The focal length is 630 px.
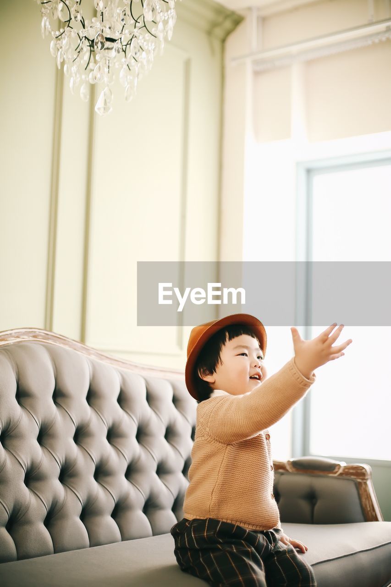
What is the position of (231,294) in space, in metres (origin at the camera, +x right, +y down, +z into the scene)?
(0.21, 0.00, 3.69)

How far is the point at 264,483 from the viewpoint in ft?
5.61

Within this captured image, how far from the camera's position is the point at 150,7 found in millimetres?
2094

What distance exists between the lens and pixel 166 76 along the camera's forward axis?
137 inches

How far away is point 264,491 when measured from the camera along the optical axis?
67.1 inches

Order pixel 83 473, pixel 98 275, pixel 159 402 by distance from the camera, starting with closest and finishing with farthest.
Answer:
pixel 83 473
pixel 159 402
pixel 98 275

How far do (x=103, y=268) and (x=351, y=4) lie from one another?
206cm

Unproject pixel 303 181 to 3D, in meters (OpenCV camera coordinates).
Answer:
(0.71, -0.73, 4.14)

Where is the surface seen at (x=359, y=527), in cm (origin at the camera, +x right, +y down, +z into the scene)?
(61, 88, 238)

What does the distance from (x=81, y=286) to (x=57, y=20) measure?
1.19 metres

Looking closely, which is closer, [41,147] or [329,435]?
[41,147]

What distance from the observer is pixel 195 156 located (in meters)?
3.65

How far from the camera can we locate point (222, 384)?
183 centimetres

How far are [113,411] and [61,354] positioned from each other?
28 cm

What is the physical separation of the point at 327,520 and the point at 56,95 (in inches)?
84.1

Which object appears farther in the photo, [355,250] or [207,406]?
[355,250]

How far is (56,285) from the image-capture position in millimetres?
2754

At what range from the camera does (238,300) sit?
368 centimetres

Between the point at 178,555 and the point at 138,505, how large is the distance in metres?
0.57

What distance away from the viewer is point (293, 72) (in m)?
3.71

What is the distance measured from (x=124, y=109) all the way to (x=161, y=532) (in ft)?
6.60

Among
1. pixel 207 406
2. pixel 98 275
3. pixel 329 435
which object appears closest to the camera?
pixel 207 406
